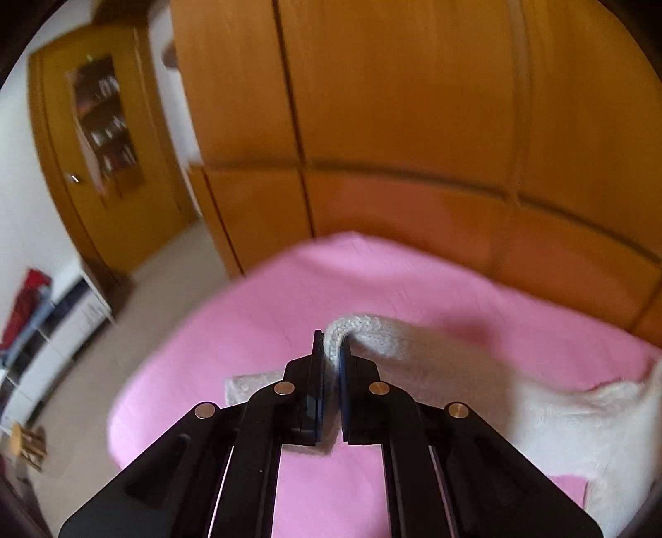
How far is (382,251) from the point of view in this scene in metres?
0.41

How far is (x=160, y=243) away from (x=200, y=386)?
6.097 feet

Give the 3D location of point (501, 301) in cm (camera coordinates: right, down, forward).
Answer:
(25.1, 3.5, 31.7)

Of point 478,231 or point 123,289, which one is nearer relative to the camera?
point 478,231

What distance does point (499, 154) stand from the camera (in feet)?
0.79

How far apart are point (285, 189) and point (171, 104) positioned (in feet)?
4.76

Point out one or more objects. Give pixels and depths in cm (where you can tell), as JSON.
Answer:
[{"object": "white sweater", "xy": [579, 418]}, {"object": "orange wooden wardrobe", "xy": [414, 124], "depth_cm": 27.7}]

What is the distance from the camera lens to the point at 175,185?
1558mm

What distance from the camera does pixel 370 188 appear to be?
38.4 centimetres

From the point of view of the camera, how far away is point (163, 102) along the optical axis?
1106 mm

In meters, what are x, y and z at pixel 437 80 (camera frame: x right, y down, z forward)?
(0.126, -0.235, 0.218)

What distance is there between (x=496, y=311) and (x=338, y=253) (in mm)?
262

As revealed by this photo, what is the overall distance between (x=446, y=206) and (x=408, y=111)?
0.480 feet

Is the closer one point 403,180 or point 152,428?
point 152,428

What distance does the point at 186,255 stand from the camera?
62.49 inches

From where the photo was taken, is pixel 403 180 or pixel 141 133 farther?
pixel 141 133

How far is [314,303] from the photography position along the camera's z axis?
344mm

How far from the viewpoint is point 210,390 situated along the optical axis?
0.24m
